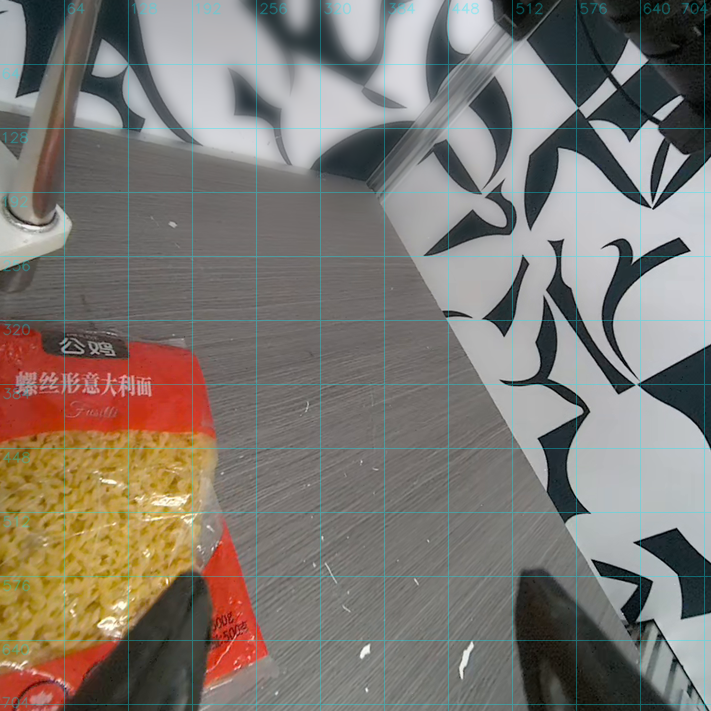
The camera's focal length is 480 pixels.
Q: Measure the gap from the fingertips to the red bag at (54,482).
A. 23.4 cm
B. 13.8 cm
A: A
